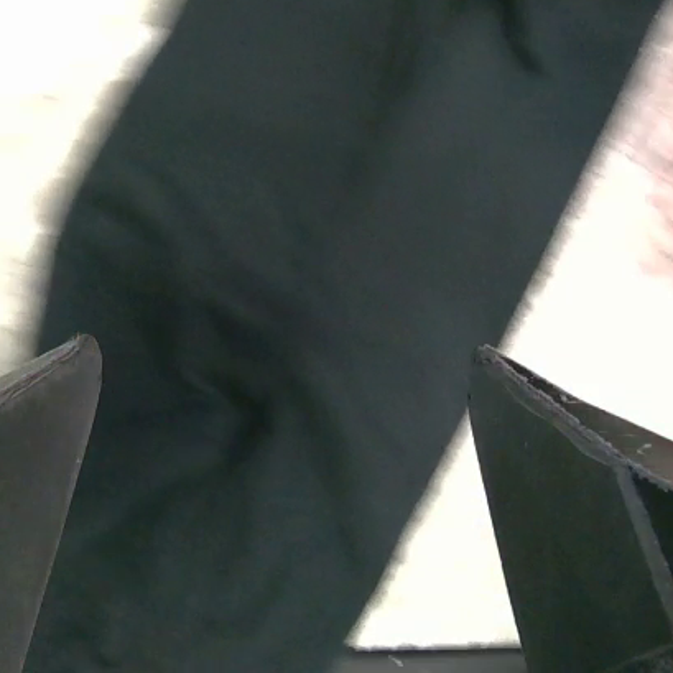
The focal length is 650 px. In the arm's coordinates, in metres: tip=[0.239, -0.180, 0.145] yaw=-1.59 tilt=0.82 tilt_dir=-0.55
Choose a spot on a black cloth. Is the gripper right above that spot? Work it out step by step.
Black cloth: at (321, 199)
Where the gripper would land: (139, 268)
Error right in the picture ~ 0.084 m
Error up in the picture ~ 0.026 m
Picture right, in the arm's axes = (cos(yaw), sin(yaw)) = (cos(-1.59), sin(-1.59)) = (-0.019, -1.000)
Picture up, in the arm's axes = (-sin(yaw), cos(yaw)) = (1.000, -0.019)
Move = error right * picture right + error up * picture up = 0.084 * (-0.019, -1.000) + 0.026 * (1.000, -0.019) = (0.024, -0.084) m
New position = tip + move = (0.239, -0.180) + (0.024, -0.084) = (0.263, -0.264) m
Length of the move = sqrt(0.024**2 + (-0.084)**2) = 0.087 m
Lined up (within 0.02 m)? 0.087 >= 0.02, so no
